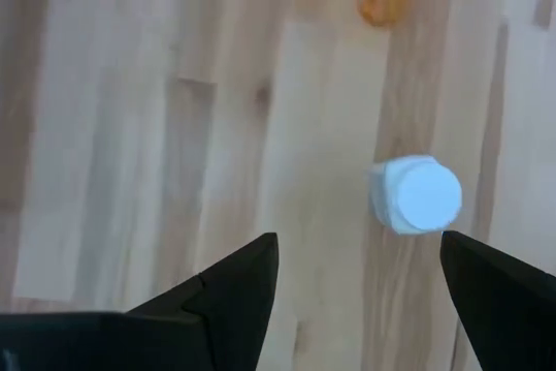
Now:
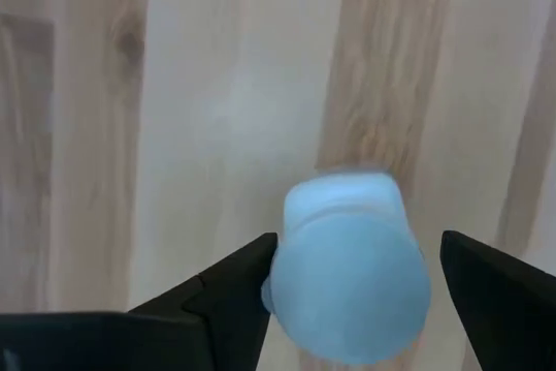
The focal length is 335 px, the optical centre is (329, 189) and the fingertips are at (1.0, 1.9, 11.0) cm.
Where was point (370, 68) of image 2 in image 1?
[401, 111]
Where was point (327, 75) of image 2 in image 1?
[378, 115]
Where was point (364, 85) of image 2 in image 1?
[398, 120]
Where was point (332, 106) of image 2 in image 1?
[381, 131]
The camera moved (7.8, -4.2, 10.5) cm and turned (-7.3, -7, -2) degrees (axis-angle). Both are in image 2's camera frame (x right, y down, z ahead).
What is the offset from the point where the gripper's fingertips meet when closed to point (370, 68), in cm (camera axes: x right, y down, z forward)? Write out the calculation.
In image 1: (401, 111)
Lens distortion: small
Without the rotation = (401, 111) rotated by (7.3, 7, 2) degrees = (453, 64)
Disparity in x = 453 − 370 = 83 px
Pixels from centre = 453 − 329 = 124 px
Depth = (focal length × move right − pixels from centre × move ahead) / disparity = (335 × 7.8 − 124 × 10.5) / 83 = (2613 − 1302) / 83 = 1311 / 83 = 15.8 cm
Right of the camera = (x − centre x) × depth / focal length = (370 − 329) × 15.8 / 335 = 1.9 cm
Down from the camera = (y − centre y) × depth / focal length = (68 − 189) × 15.8 / 335 = -5.7 cm
Offset = (right, down, depth) − fingertips = (1.9, -5.7, 15.8) − (1.0, 1.9, 11.0) = (0.9, -7.6, 4.8) cm
Between the fingers? no
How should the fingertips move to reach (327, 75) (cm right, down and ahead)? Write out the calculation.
In image 1: (378, 115)
Lens distortion: small
Without the rotation = (378, 115) rotated by (7.3, 7, 2) degrees = (427, 69)
Disparity in x = 427 − 327 = 100 px
Pixels from centre = 427 − 329 = 98 px
Depth = (focal length × move right − pixels from centre × move ahead) / disparity = (335 × 7.8 − 98 × 10.5) / 100 = (2613 − 1029) / 100 = 1584 / 100 = 15.8 cm
Right of the camera = (x − centre x) × depth / focal length = (327 − 329) × 15.8 / 335 = -0.1 cm
Down from the camera = (y − centre y) × depth / focal length = (75 − 189) × 15.8 / 335 = -5.4 cm
Offset = (right, down, depth) − fingertips = (-0.1, -5.4, 15.8) − (1.0, 1.9, 11.0) = (-1.1, -7.3, 4.8) cm
Between the fingers? no
